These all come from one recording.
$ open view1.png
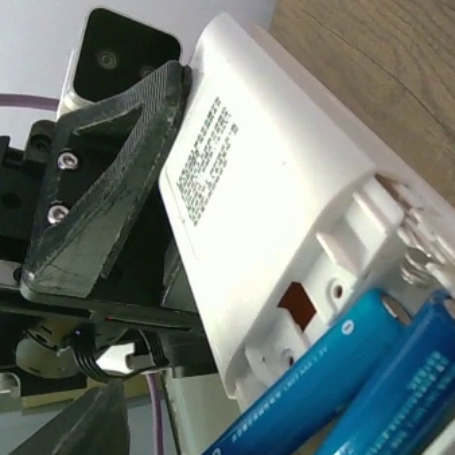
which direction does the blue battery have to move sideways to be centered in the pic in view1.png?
left
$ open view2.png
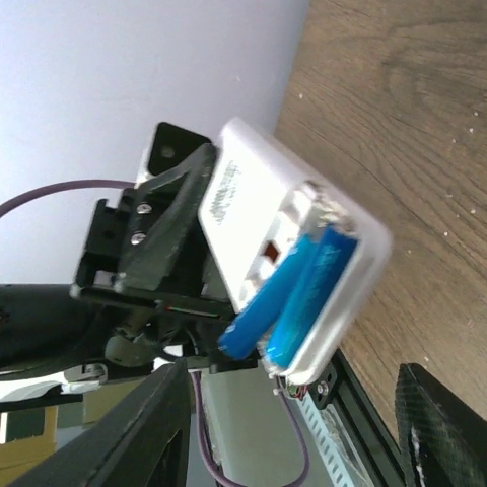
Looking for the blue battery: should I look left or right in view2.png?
right
